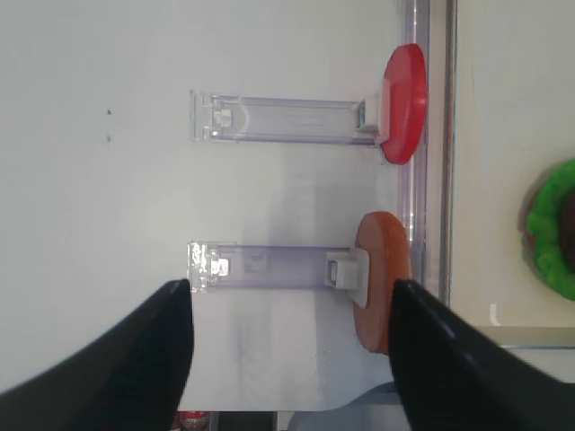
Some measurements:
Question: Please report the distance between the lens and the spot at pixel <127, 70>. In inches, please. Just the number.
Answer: 13.4

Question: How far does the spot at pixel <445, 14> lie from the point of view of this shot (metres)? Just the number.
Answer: 0.358

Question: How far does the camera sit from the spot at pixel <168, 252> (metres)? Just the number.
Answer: 0.341

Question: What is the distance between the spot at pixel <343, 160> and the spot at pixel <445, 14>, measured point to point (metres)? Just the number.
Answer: 0.144

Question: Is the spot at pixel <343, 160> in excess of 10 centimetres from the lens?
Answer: yes

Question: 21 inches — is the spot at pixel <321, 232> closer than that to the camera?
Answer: yes

